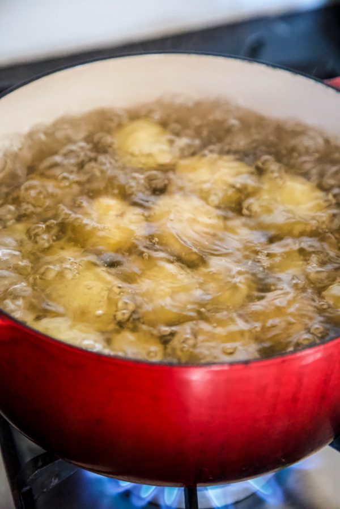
[request] Camera distance of the potato near [213, 340] (metres)? Answer in JSON.
[reply] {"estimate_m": 0.606}
[request] The potato near [213, 340] to the spot at [32, 291], how far (metres)? Answer in JSON.
[reply] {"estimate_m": 0.140}
[request] I need to know: is the spot at [288, 279] over 1m from the camera? Answer in JSON.
[reply] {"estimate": false}
[request] What depth does the camera see the spot at [200, 246] at (metres)? Answer in JSON.
[reply] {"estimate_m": 0.710}
[request] What's the camera's distance to the spot at [32, 291] (metres)? Answer in JSON.
[reply] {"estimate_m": 0.644}
[request] Can you tell how far the spot at [148, 283] is from the camera (metres)? Answer in JSON.
[reply] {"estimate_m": 0.664}
